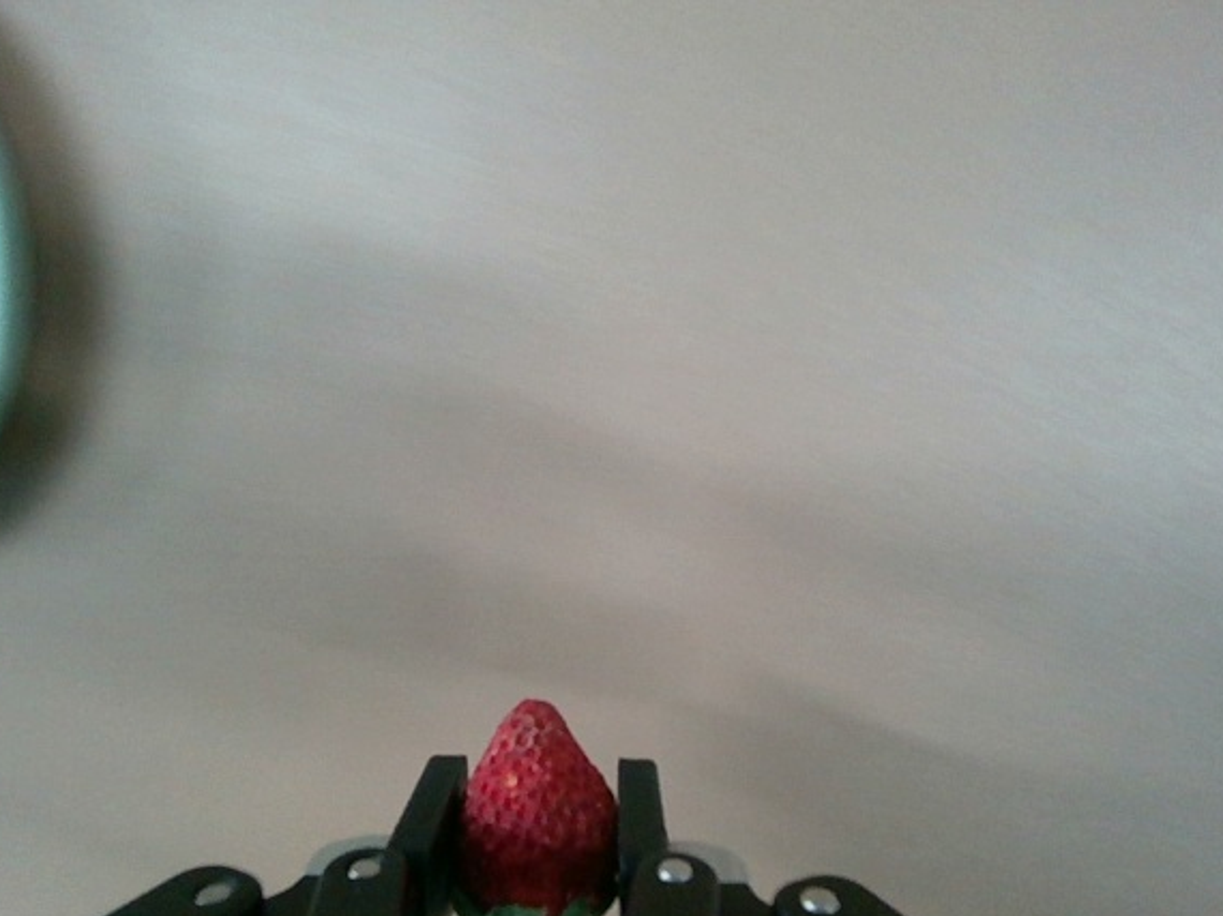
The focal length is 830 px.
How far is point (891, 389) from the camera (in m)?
0.208
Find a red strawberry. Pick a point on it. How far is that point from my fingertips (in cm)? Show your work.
Where the fingertips would meet: at (540, 838), depth ≈ 16.4 cm
Red strawberry: at (537, 829), depth ≈ 13.3 cm
Forward = object depth − fingertip depth = 13.3 − 16.4 = -3.1 cm
Right of the fingertips ≈ 0.1 cm
Down from the fingertips ≈ -1.3 cm
Total distance = √(forward² + right² + down²) = √((-3.1)² + 0.1² + (-1.3)²) = 3.4 cm
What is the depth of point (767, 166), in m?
0.202
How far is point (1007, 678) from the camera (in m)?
0.218
